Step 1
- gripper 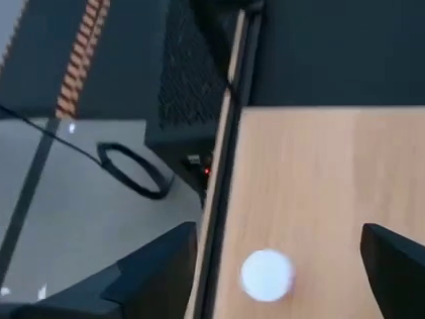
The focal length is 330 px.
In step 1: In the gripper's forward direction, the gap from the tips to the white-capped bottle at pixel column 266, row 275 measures 1.9 inches.
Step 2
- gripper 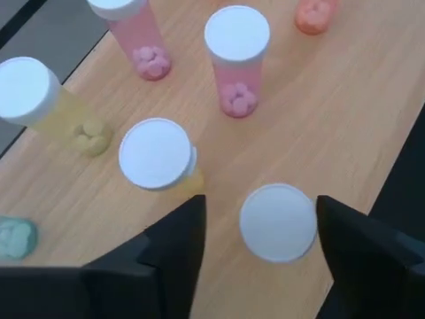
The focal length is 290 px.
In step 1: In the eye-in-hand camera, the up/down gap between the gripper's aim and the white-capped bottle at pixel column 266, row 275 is 1.9 inches down.
